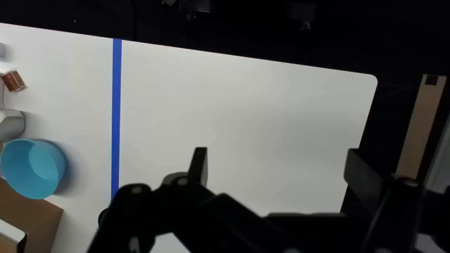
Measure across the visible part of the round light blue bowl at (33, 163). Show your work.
Physical size: about 16.9 cm
Opposite edges: (18, 192), (43, 140)
Size in pixels = sqrt((43 - 18)^2 + (192 - 140)^2) = 58 px
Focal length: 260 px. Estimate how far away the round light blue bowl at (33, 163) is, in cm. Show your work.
Distance = focal length * physical size / size in pixels = 260 * 16.9 / 58 = 75.8 cm
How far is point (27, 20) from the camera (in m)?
1.642
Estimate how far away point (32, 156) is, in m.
0.763
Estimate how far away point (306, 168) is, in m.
0.641
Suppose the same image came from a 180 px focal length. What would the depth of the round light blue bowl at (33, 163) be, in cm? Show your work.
Distance = focal length * physical size / size in pixels = 180 * 16.9 / 58 = 52.4 cm
